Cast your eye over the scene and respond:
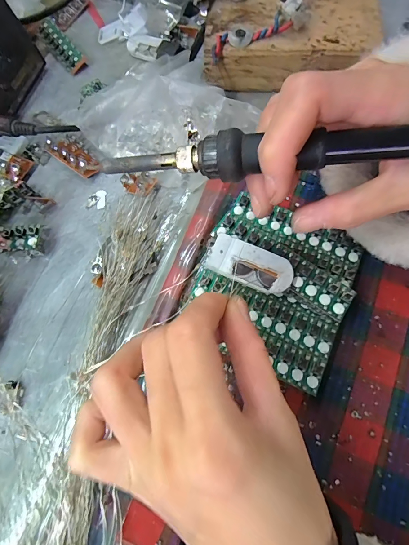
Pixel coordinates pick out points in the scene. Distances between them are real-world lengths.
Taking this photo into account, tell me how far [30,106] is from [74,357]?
23.2 cm

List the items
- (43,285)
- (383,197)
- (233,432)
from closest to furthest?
(233,432), (383,197), (43,285)

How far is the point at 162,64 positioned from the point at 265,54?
0.088m

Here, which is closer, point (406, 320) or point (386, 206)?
point (386, 206)

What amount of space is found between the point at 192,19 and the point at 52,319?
31.4cm

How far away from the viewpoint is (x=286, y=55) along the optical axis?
249mm

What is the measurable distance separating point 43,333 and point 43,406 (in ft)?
0.157

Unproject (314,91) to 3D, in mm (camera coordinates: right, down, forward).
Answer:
(39, -64, 111)

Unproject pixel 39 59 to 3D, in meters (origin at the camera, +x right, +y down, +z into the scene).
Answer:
(-0.153, -0.198, 0.290)

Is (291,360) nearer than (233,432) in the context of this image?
No

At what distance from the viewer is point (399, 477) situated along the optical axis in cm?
19.0

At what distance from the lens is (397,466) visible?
19.2 centimetres

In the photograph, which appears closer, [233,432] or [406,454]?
[233,432]

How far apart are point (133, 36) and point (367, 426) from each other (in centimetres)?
37.7

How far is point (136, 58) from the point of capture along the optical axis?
0.300 metres

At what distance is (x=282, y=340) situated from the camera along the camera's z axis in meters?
0.203

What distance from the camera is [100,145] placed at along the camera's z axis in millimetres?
267

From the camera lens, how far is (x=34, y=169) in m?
0.268

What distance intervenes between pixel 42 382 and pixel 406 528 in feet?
0.770

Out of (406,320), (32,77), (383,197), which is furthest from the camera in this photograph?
(32,77)

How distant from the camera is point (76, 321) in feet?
0.755

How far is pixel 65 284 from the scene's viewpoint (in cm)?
23.8

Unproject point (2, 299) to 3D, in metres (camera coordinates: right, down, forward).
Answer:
(-0.147, 0.020, 0.234)
